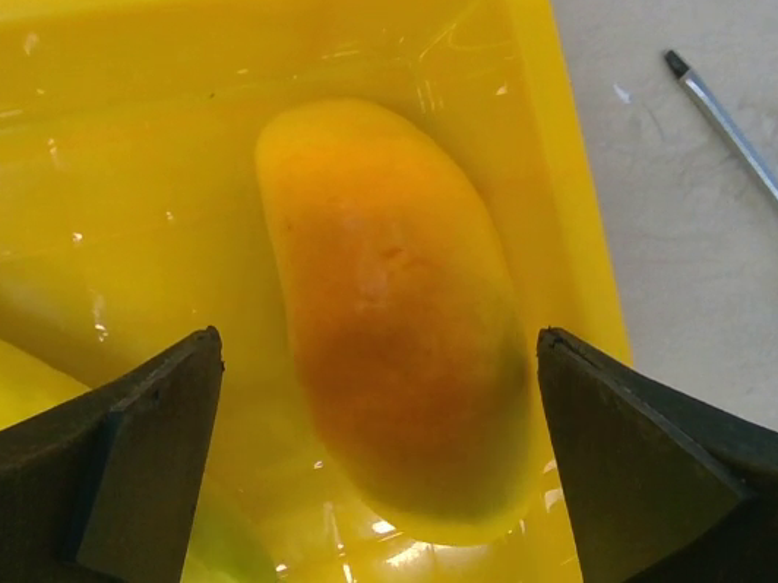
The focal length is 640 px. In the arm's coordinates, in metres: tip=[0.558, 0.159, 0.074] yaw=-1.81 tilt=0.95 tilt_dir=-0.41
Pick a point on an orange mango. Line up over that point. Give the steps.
Orange mango: at (408, 341)
Going straight down, the gripper lands at: (379, 353)
Error right in the image ~ 0.004 m
Error up in the image ~ 0.003 m
Image right, in the arm's axes = (cos(yaw), sin(yaw)) = (cos(-1.81), sin(-1.81)) = (-0.237, -0.972)
Image up, in the arm's axes = (-sin(yaw), cos(yaw)) = (0.972, -0.237)
Move = error right * image right + error up * image up = 0.004 * (-0.237, -0.972) + 0.003 * (0.972, -0.237) = (0.002, -0.005) m
New position = tip + move = (0.558, 0.159) + (0.002, -0.005) = (0.560, 0.154) m
Distance to move = sqrt(0.002**2 + (-0.005)**2) = 0.005 m
Lined up before moving (within 0.02 m)? 0.005 < 0.02, so yes
